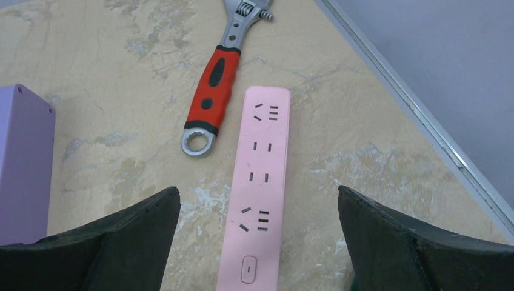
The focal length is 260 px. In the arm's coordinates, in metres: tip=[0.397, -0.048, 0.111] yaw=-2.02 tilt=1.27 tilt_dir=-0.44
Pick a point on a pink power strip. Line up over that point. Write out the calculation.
Pink power strip: pixel (257, 182)
Where the gripper would land: (262, 219)
Gap right in the image ≈ -0.004 m
Gap up in the image ≈ 0.030 m
Image right, in the arm's axes = (cos(yaw), sin(yaw)) = (cos(-2.02), sin(-2.02)) = (-0.434, -0.901)
Image up, in the arm's axes = (-sin(yaw), cos(yaw)) = (0.901, -0.434)
Move = gap right × image right + gap up × image up = -0.004 × (-0.434, -0.901) + 0.030 × (0.901, -0.434) = (0.029, -0.009) m
Target = tip + move = (0.397, -0.048) + (0.029, -0.009) = (0.426, -0.057) m
Length of the move = √(0.029² + (-0.009)²) = 0.030 m
Already lined up (within 0.02 m)? 0.030 ≥ 0.02, so no
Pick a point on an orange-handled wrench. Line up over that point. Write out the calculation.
Orange-handled wrench: pixel (219, 79)
Where the gripper would land: (262, 219)
Gap right in the image ≈ -0.046 m
Gap up in the image ≈ 0.146 m
Image right, in the arm's axes = (cos(yaw), sin(yaw)) = (cos(-2.02), sin(-2.02)) = (-0.434, -0.901)
Image up, in the arm's axes = (-sin(yaw), cos(yaw)) = (0.901, -0.434)
Move = gap right × image right + gap up × image up = -0.046 × (-0.434, -0.901) + 0.146 × (0.901, -0.434) = (0.152, -0.022) m
Target = tip + move = (0.397, -0.048) + (0.152, -0.022) = (0.549, -0.070) m
Length of the move = √(0.152² + (-0.022)²) = 0.154 m
Already lined up (within 0.02 m)? 0.154 ≥ 0.02, so no
